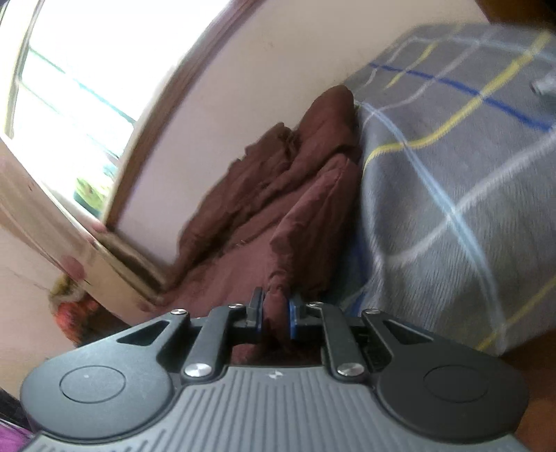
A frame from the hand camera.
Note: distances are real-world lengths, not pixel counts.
the point at 144,211–the point at 222,424 distance: 93 centimeters
viewer distance to the point at 395,328: 8 centimeters
the point at 110,54 camera range: 53 centimeters
greater camera distance (the point at 89,282, the point at 221,143): the point at 89,282
the point at 144,211 observed depth: 83 centimeters
spatial distance the point at 190,82 to the point at 89,282: 80 centimeters
